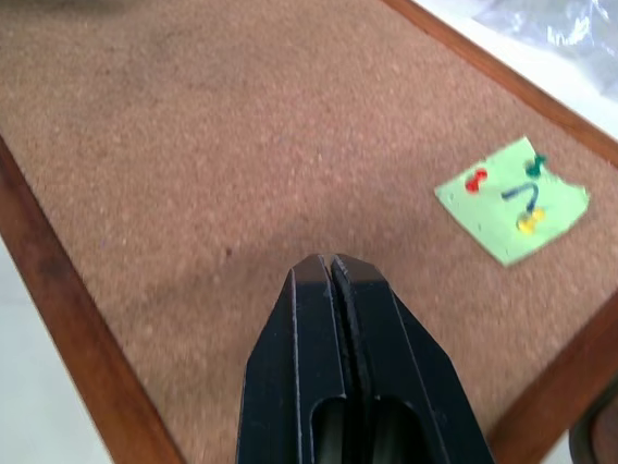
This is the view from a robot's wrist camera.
From the camera's point of view, how much farther is pixel 65,151 than pixel 68,411, in cm?
=> approx. 5.4 centimetres
What's the depth of pixel 425,268 in this frame, in cm?
=> approx. 19.0 centimetres
depth check: pixel 390,72 beyond pixel 163,137?
=> yes
Is pixel 468,217 less than 40 centimetres out from the lens?
=> yes
How far does pixel 491,193 lie from the point of view of this shot, in cm?
=> approx. 22.1 centimetres
Estimate, in the real 3D scene, the distance from pixel 468,217 to pixel 491,193. Report lengths in cm.
=> approx. 2.3 centimetres
